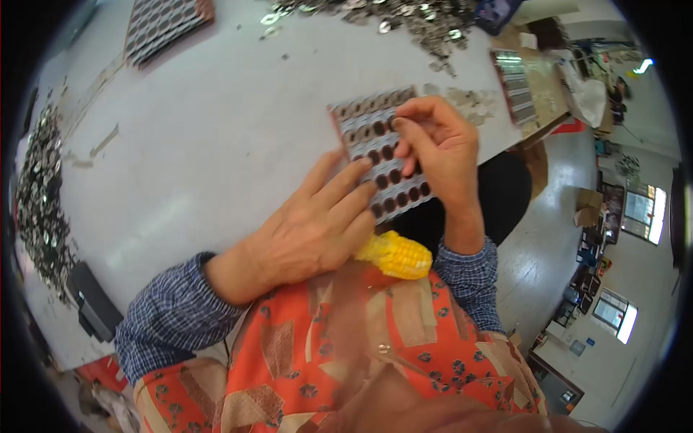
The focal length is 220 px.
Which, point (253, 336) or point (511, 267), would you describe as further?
point (511, 267)

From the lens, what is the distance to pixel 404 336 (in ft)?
0.646

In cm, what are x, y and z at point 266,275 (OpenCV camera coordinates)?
(-7.5, 5.5, 19.2)

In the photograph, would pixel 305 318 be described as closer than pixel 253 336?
No

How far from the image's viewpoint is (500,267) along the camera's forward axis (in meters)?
1.502

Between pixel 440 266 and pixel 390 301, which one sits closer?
pixel 390 301

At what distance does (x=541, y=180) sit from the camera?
2.947 ft

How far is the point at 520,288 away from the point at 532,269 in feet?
0.829

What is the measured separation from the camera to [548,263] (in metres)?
1.848

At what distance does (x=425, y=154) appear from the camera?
8.23 inches

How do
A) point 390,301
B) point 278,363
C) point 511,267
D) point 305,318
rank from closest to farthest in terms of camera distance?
point 278,363 < point 305,318 < point 390,301 < point 511,267

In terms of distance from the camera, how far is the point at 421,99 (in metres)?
0.195

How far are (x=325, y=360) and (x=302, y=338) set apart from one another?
0.124 feet

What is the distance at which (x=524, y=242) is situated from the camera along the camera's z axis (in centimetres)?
154.2

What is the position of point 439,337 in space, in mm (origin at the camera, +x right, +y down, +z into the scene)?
(96, 126, 191)

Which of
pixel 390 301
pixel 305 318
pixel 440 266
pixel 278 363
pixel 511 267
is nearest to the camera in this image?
pixel 278 363

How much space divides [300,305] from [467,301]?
0.242m

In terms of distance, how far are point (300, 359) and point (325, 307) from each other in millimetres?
61

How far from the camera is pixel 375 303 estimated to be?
22.7cm

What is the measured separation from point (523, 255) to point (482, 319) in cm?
197.5

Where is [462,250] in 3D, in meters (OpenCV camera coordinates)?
(0.149, 0.044, 0.258)

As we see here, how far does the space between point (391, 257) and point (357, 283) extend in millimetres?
70

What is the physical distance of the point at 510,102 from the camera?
28.0 centimetres
